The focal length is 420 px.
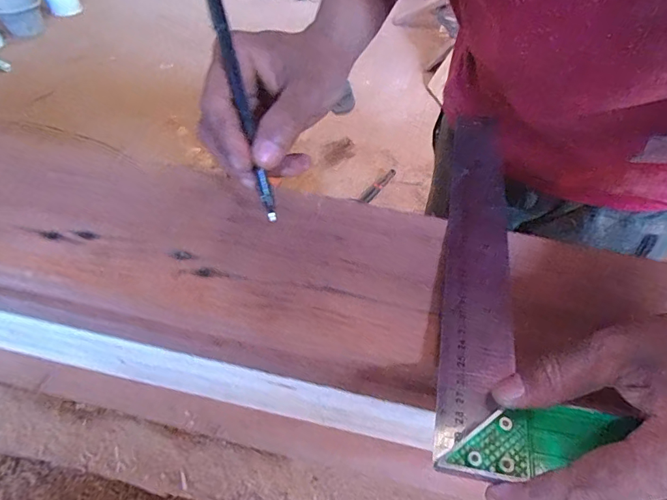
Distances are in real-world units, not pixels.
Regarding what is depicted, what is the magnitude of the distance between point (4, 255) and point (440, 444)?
0.281 meters

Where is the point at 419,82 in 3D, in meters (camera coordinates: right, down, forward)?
(0.416, -0.806, 1.955)

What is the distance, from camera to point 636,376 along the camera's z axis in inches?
6.90

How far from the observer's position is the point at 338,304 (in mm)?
256

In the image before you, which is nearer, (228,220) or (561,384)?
(561,384)

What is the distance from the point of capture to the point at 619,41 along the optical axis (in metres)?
0.219

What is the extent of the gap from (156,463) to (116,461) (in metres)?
0.045

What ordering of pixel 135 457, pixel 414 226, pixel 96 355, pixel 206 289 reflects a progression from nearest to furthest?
pixel 206 289, pixel 414 226, pixel 96 355, pixel 135 457

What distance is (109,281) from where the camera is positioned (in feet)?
0.864

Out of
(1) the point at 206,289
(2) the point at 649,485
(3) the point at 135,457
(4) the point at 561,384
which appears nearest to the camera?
(2) the point at 649,485

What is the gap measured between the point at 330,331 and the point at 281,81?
0.159m

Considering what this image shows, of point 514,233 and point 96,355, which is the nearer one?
point 514,233

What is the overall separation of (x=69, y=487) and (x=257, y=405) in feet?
1.864

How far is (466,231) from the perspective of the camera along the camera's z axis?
283mm

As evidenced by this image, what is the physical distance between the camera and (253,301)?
0.253 metres

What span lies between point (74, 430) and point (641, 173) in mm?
628

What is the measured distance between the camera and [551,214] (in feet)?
1.400

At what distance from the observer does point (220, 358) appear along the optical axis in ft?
0.965

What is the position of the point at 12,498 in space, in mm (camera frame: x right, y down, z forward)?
(-525, 407, 723)

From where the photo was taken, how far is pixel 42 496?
28.72 inches

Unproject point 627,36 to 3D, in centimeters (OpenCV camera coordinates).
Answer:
(15.9, -11.5, 21.3)

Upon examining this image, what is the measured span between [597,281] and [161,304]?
27.7 centimetres

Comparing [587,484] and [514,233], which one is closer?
[587,484]
